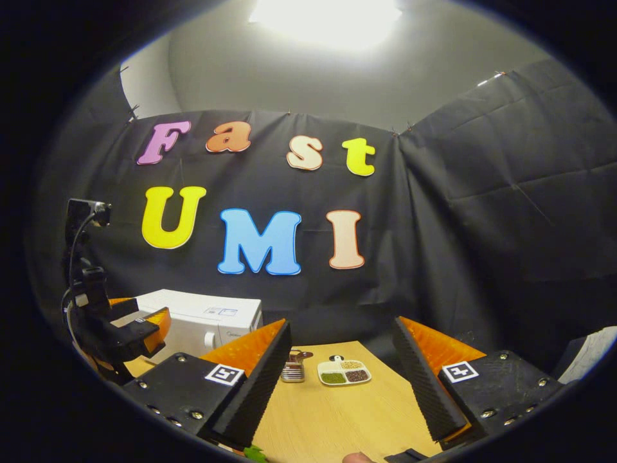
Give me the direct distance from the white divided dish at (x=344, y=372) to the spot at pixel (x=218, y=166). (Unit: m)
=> 1.064m
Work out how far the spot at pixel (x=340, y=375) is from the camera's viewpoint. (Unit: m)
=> 0.458m
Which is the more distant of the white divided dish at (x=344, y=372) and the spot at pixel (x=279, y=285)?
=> the spot at pixel (x=279, y=285)
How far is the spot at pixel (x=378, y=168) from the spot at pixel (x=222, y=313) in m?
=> 1.069m
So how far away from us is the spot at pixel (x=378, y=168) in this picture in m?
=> 1.056m
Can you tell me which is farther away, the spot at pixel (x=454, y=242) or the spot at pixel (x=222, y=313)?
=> the spot at pixel (x=454, y=242)
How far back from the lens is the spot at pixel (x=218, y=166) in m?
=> 0.880m
